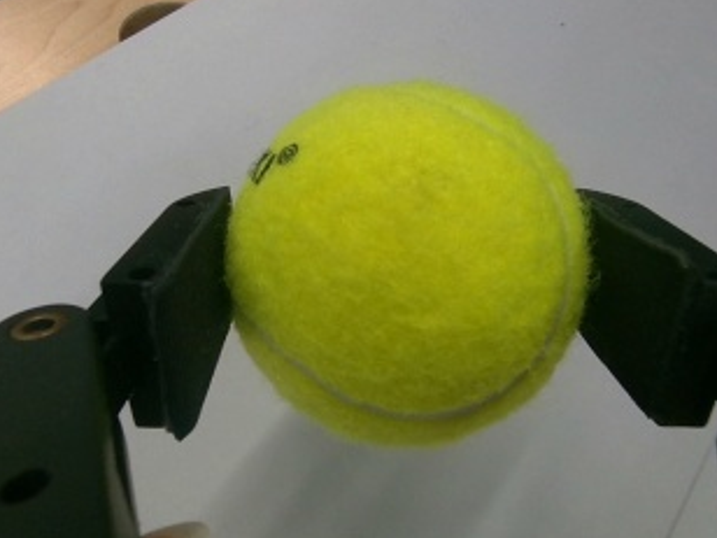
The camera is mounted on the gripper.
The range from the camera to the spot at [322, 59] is 10 inches.
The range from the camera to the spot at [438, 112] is 3 inches.
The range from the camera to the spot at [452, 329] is 3 inches.
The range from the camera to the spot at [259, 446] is 6 inches.
